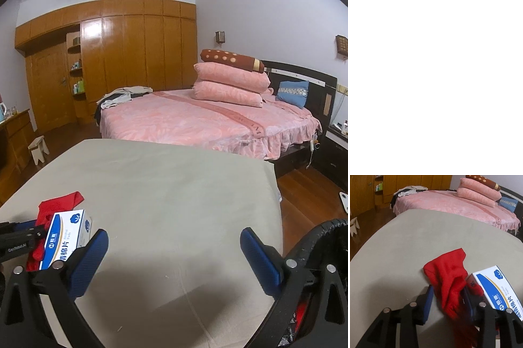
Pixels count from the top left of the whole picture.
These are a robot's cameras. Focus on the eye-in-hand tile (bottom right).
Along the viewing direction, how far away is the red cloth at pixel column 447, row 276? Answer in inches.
4.6 inches.
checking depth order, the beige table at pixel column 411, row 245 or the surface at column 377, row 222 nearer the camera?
The beige table at pixel column 411, row 245.
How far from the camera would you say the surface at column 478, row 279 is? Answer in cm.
10.7 centimetres.
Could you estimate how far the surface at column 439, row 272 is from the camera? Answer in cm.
12.2 centimetres.
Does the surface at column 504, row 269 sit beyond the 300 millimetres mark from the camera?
No.
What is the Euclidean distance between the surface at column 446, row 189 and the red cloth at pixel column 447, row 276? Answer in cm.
332.0 centimetres.
